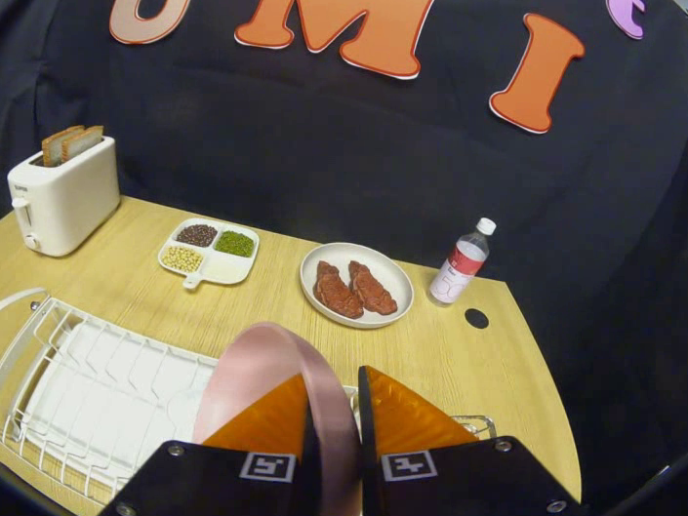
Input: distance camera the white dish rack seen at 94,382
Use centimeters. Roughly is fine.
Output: around 25 centimetres
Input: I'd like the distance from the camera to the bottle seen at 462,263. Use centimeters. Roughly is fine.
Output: around 49 centimetres
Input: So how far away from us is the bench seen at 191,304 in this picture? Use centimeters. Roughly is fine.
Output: around 40 centimetres
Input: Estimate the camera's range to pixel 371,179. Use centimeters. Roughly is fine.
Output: around 61 centimetres
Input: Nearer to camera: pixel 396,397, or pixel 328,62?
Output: pixel 396,397
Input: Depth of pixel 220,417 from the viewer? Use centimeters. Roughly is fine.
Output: around 19 centimetres
